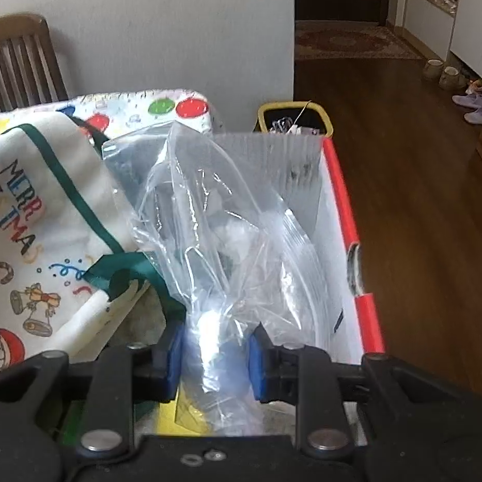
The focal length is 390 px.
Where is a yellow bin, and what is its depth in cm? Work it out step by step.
Position in the image: (306, 114)
Edges: (257, 114), (330, 120)
Span in pixels = √((330 - 257)² + (120 - 114)²) = 73 px
Physical span ≈ 23.7 cm
Depth = focal length · physical span / span in pixels = 390 · 23.7 / 73 = 126.6 cm
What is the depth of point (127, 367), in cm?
8.3
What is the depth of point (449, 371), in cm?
88.3
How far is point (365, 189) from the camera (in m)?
1.35
